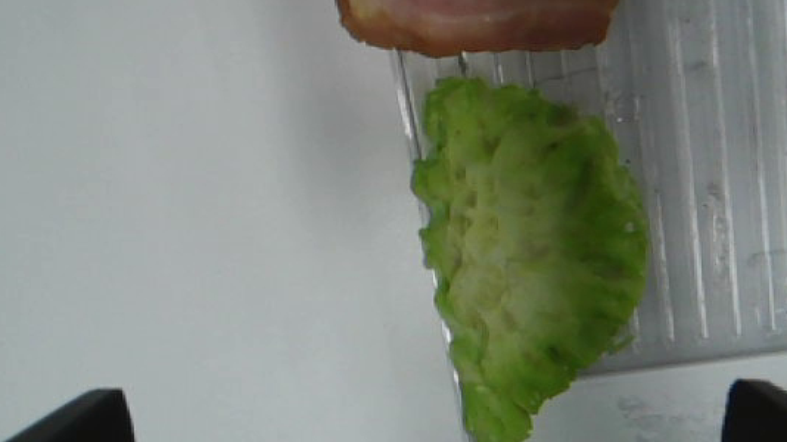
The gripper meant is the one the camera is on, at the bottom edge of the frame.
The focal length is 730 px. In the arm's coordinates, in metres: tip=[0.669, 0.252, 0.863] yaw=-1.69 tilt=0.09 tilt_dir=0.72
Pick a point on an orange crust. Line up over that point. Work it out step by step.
Orange crust: pixel (382, 33)
Spot straight below the gripper: (440, 280)
Offset right in the image ≈ -0.015 m
Offset up in the image ≈ 0.063 m
Image right, in the arm's axes = (cos(yaw), sin(yaw)) = (cos(-1.69), sin(-1.69)) = (-0.119, -0.993)
Image up, in the arm's axes = (-sin(yaw), cos(yaw)) = (0.993, -0.119)
Move = offset right · image right + offset up · image up = -0.015 · (-0.119, -0.993) + 0.063 · (0.993, -0.119) = (0.064, 0.007) m
Target = tip + move = (0.669, 0.252) + (0.064, 0.007) = (0.733, 0.259) m
Distance to move = √(0.064² + 0.007²) = 0.064 m
Already lined up (within 0.02 m)? 0.064 ≥ 0.02, so no
